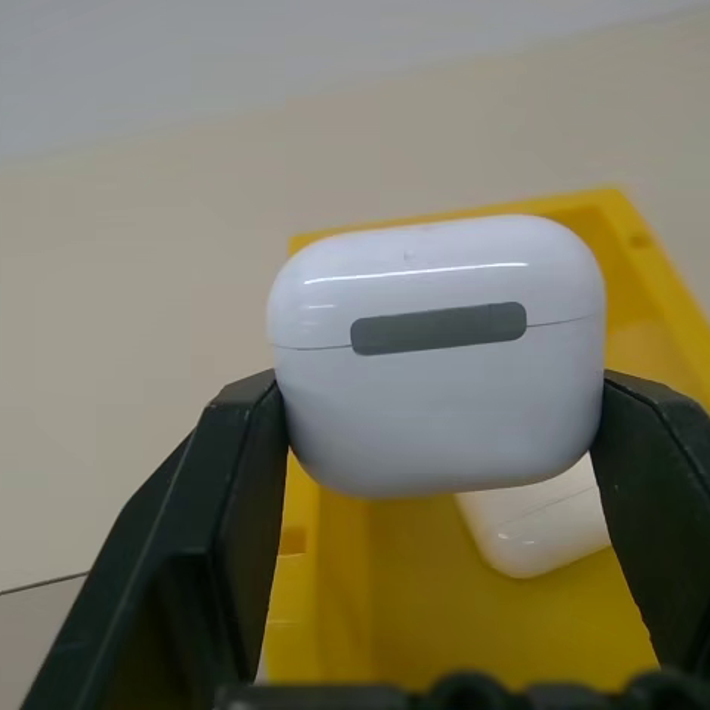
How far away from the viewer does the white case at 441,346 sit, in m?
I'd estimate 0.083 metres.
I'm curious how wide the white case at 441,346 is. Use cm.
I'd estimate 4.7 centimetres.
